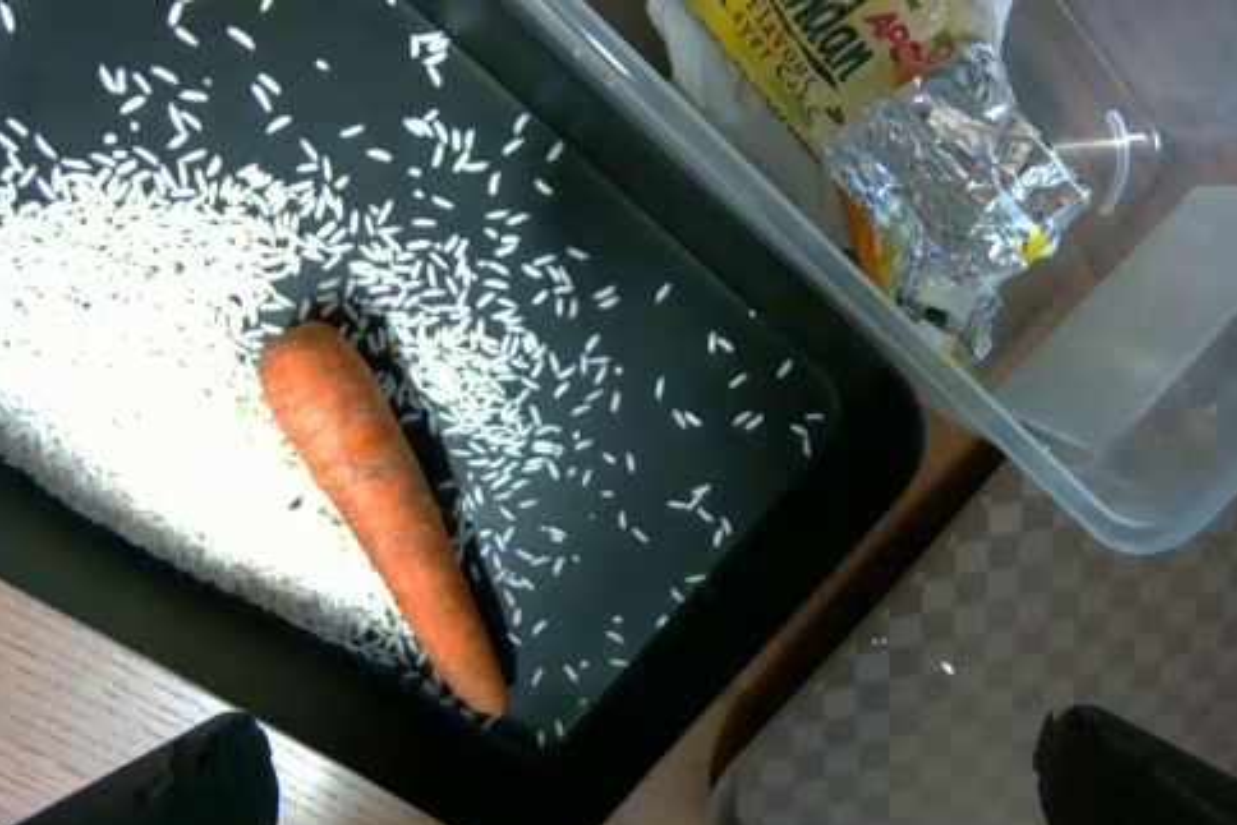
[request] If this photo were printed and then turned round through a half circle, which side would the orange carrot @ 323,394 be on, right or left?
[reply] right
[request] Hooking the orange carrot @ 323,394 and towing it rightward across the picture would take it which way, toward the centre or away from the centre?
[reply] toward the centre
